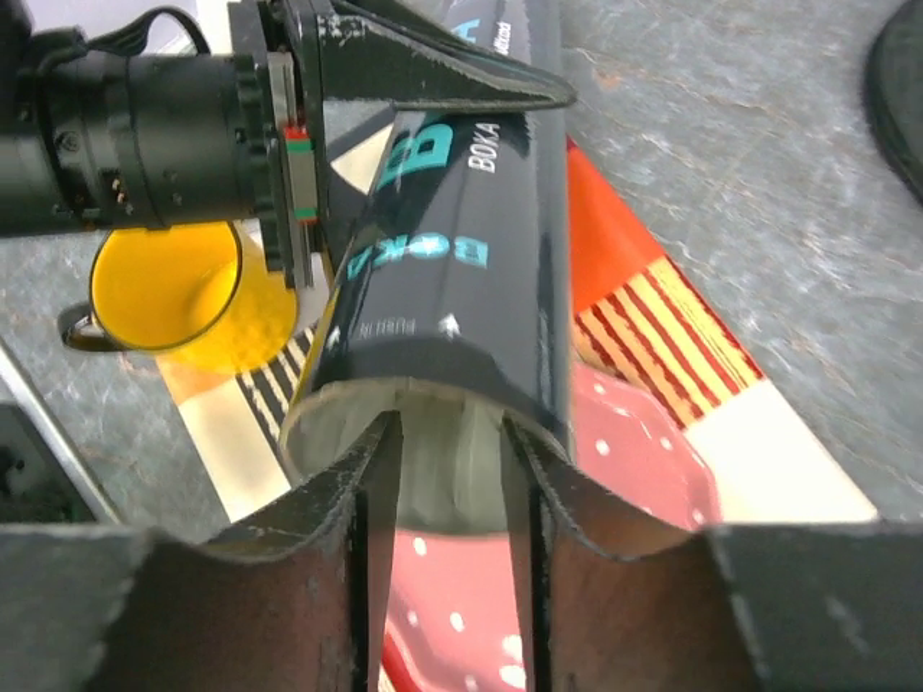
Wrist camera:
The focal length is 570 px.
The distance from the fingertips to the dark tube at pixel column 440, row 245 is 5 cm.
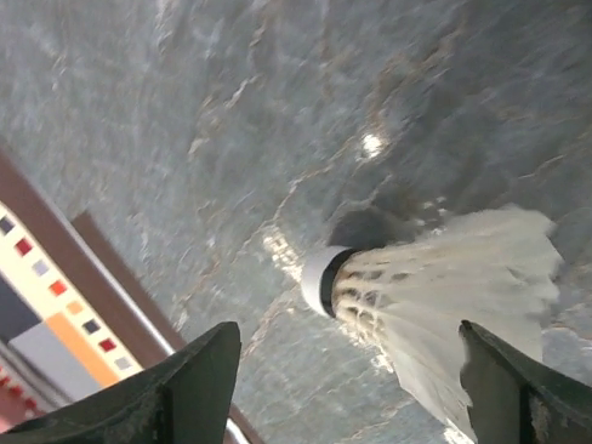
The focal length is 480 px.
The distance from the fingertips to the shuttlecock at pixel column 442, row 295 is 3 cm.
